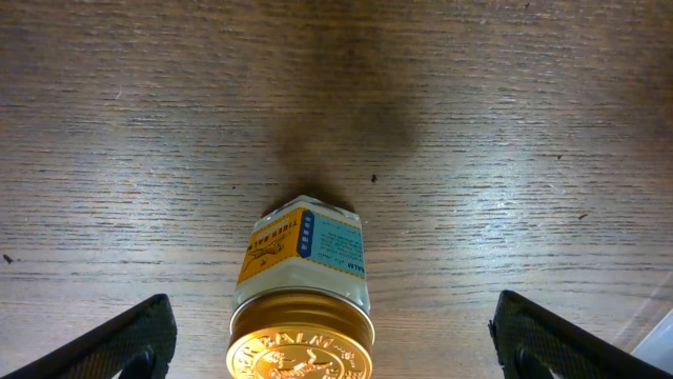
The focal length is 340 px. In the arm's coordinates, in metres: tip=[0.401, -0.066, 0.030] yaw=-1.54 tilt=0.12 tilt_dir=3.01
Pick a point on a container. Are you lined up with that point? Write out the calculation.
Container: at (302, 327)
Spot straight below the gripper: (333, 310)
Gap right in the picture ≈ -0.007 m
Gap up in the picture ≈ 0.009 m, ignoring height (the point only appears below the landing spot because of the viewpoint)
Picture right, in the arm's axes = (cos(yaw), sin(yaw)) = (cos(-1.54), sin(-1.54)) = (0.031, -1.000)
Picture up, in the arm's axes = (-sin(yaw), cos(yaw)) = (1.000, 0.031)
Move = gap right · picture right + gap up · picture up = -0.007 · (0.031, -1.000) + 0.009 · (1.000, 0.031) = (0.009, 0.007) m
Target = tip + move = (0.401, -0.066) + (0.009, 0.007) = (0.410, -0.059) m
Distance to move = √(0.009² + 0.007²) = 0.011 m
Lined up (within 0.02 m)? 0.011 < 0.02, so yes
